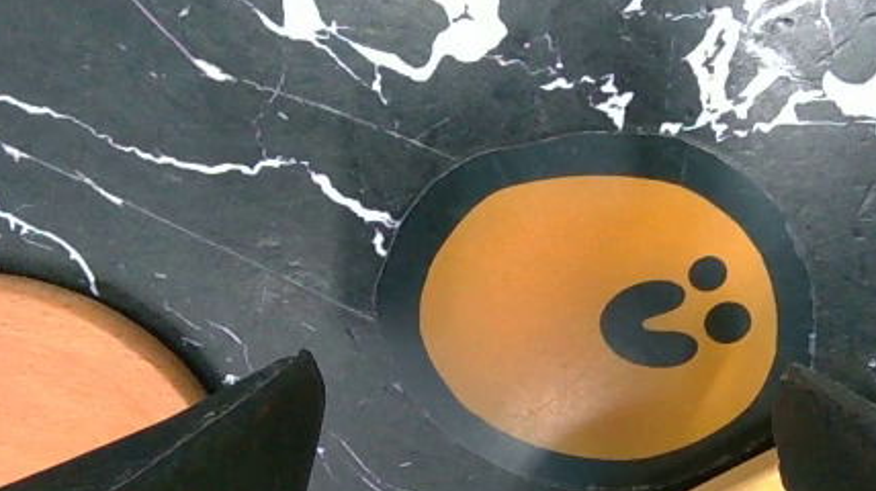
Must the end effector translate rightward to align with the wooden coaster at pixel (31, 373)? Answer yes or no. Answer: No.
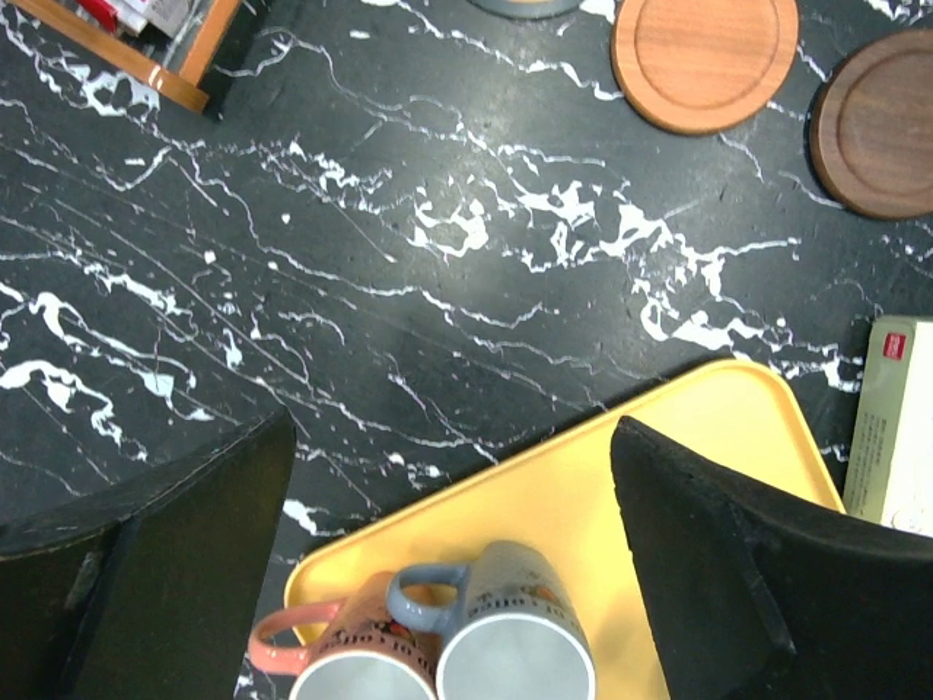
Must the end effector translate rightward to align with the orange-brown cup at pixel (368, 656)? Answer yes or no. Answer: No.
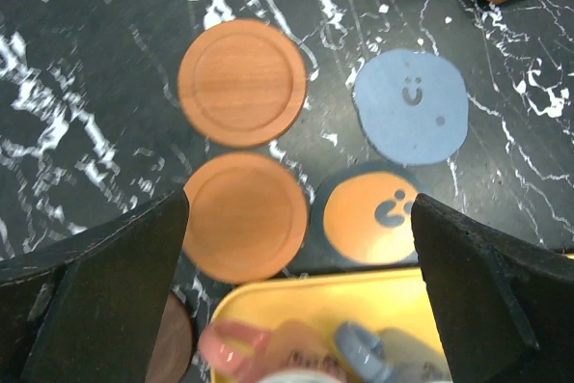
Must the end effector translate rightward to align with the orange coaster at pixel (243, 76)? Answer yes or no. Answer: No.
